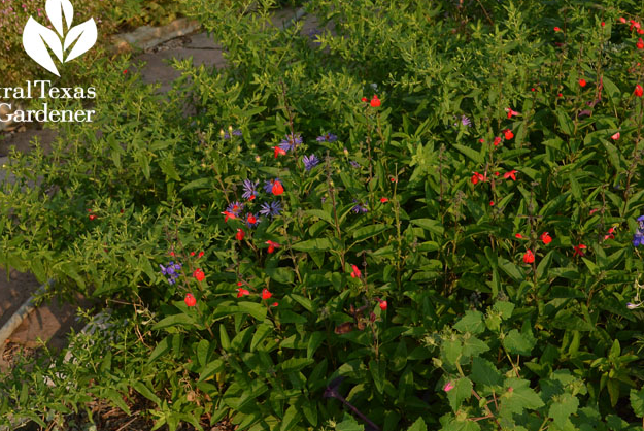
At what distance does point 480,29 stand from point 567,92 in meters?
0.67

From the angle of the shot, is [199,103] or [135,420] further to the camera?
[199,103]

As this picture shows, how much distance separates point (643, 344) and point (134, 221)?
2518 mm

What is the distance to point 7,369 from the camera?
13.4ft

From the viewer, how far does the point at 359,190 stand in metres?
3.27

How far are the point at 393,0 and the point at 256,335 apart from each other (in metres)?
2.59

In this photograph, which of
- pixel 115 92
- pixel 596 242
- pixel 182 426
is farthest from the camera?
pixel 115 92

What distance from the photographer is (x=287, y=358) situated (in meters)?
3.30

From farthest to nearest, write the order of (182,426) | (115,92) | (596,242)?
(115,92)
(182,426)
(596,242)

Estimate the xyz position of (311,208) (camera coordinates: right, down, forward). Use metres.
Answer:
(-0.05, -0.03, 3.35)

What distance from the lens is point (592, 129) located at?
145 inches

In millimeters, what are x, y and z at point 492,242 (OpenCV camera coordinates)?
(817, 131, 3260)

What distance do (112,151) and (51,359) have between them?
1144mm

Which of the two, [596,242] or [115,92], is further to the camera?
[115,92]

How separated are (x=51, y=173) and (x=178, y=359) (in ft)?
4.17

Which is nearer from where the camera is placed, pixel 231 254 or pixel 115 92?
pixel 231 254

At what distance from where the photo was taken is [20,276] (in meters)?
4.80

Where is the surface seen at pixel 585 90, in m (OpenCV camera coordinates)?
(1.46, -0.69, 3.76)

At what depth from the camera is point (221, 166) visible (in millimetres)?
3576

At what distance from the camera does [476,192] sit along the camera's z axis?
339cm

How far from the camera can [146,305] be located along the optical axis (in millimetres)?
3745

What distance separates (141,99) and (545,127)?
90.6 inches

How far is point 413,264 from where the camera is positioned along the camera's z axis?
3.15 m
